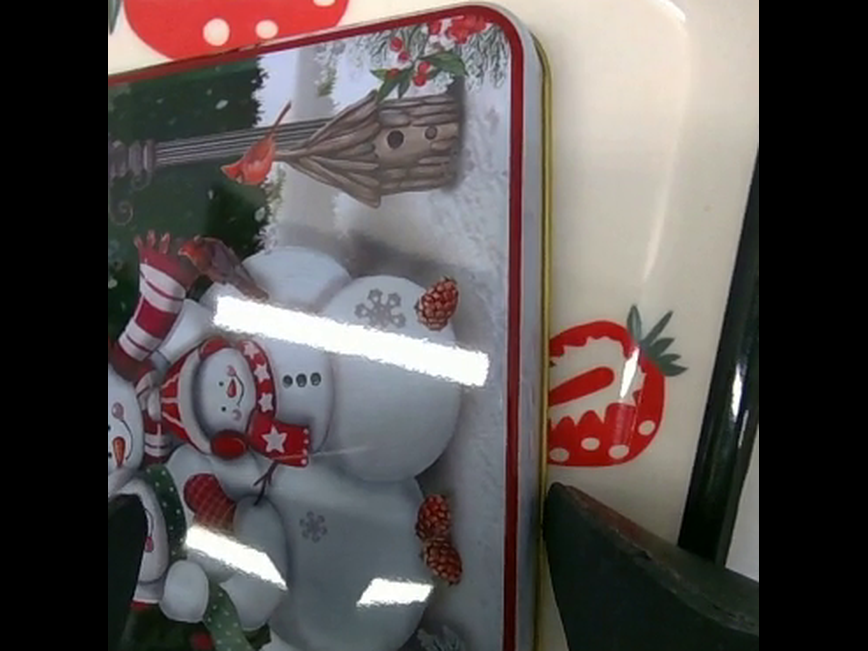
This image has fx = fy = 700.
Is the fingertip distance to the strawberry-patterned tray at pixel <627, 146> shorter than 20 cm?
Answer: Yep
